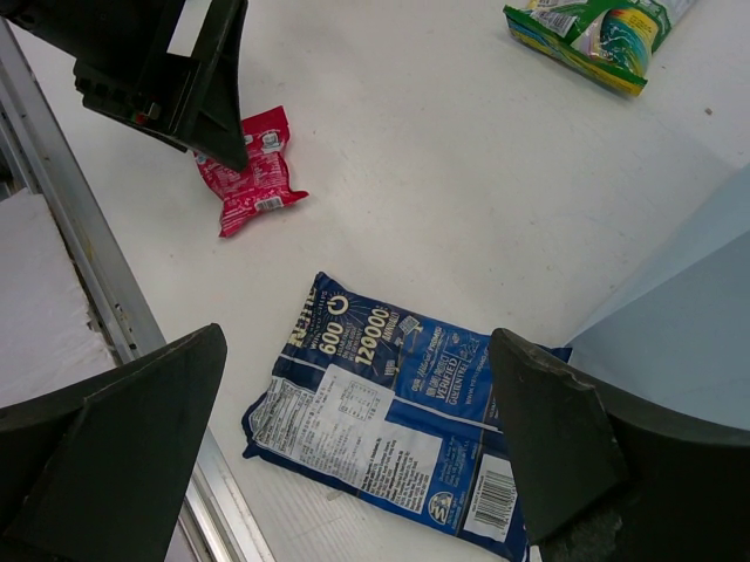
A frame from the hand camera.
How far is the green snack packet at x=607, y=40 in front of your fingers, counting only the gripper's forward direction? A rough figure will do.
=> about 31 cm
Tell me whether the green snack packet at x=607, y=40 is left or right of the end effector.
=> right
